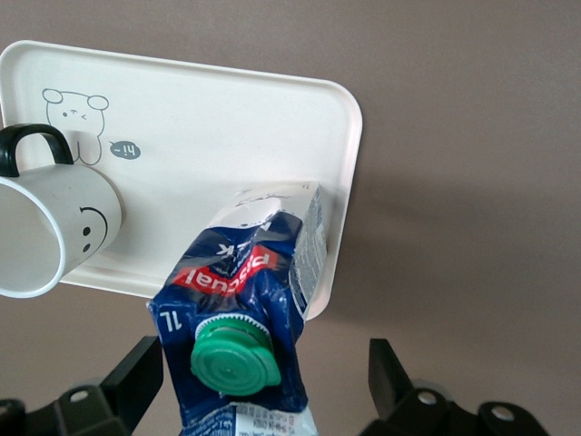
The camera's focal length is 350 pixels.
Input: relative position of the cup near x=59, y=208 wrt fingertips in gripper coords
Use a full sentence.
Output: Measured from the fingertips in the gripper frame, the cup near x=59, y=208 lies 16 cm to the left, 6 cm up and 10 cm forward.
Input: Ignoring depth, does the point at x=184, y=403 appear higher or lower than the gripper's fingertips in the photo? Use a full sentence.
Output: In the photo, the point at x=184, y=403 appears lower than the gripper's fingertips.
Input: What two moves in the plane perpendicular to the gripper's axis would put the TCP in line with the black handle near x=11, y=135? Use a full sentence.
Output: In gripper coordinates, pointing the fingers straight at the black handle near x=11, y=135 calls for a shift of 19 cm to the left and 11 cm up.
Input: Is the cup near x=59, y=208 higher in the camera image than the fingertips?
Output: Yes.
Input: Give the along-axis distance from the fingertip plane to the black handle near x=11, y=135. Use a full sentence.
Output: The forward distance from the fingertips along the gripper's pointing direction to the black handle near x=11, y=135 is 10 cm.
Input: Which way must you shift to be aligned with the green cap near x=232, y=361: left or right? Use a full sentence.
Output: Relative to the gripper, the green cap near x=232, y=361 is on the left.
